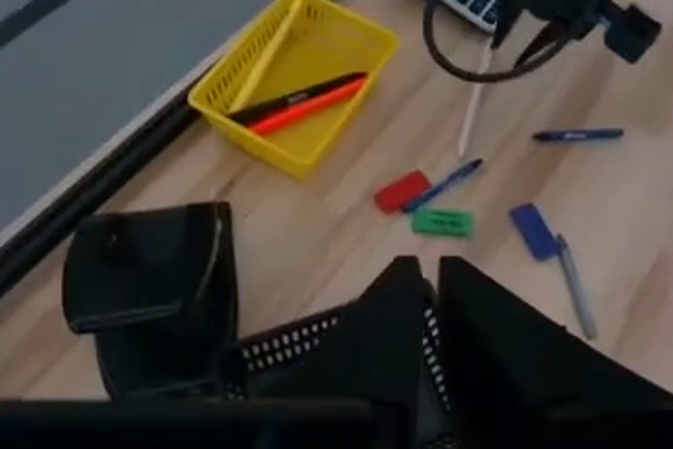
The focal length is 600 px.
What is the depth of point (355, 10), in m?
0.599
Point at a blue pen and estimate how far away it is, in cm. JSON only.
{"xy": [471, 167], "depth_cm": 52.3}
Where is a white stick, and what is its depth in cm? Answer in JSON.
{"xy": [486, 56], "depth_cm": 58.6}
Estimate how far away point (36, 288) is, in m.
0.435
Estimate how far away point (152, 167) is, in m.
0.492
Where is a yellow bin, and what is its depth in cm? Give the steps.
Pixel: (334, 47)
Endpoints: (242, 34), (351, 115)
Span in the image = √((351 - 242)² + (115 - 34)²) = 136 px
True span ≈ 11.5 cm
Depth = focal length · true span / span in the image = 600 · 11.5 / 136 = 50.7 cm
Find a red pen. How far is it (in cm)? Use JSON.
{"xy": [293, 114], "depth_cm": 51.8}
